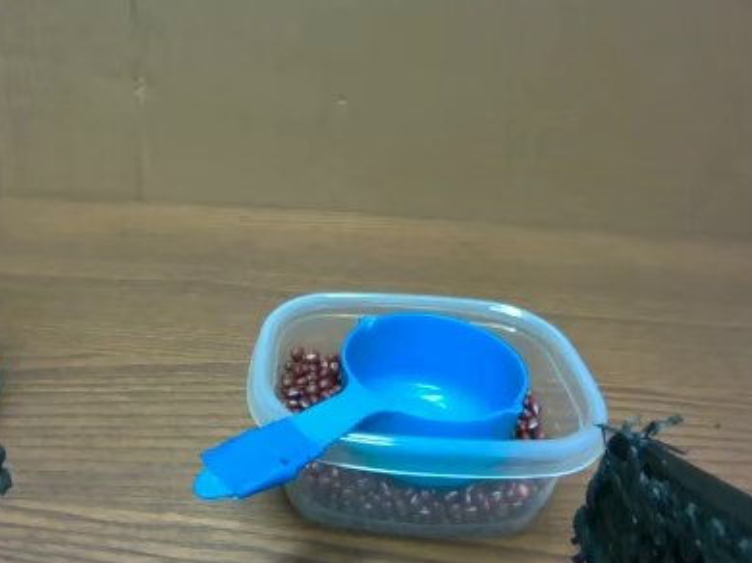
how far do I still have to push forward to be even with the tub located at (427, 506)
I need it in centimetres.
12.7 centimetres
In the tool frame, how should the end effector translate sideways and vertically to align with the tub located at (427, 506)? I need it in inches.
2.2 inches right, 5.9 inches down
